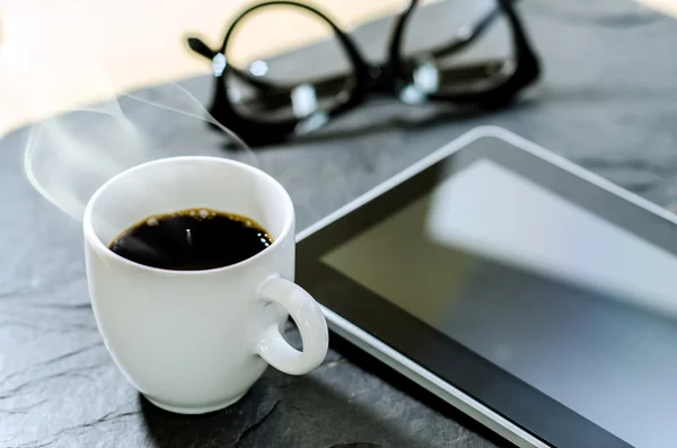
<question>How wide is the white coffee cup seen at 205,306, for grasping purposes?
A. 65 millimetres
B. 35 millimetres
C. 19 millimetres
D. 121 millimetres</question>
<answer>A</answer>
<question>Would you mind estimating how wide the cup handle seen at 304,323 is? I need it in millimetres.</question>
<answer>20 millimetres</answer>
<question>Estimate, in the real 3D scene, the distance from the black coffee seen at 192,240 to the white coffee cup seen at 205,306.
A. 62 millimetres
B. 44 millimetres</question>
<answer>B</answer>
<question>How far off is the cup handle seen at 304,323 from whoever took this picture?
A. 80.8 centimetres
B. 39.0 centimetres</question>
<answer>B</answer>
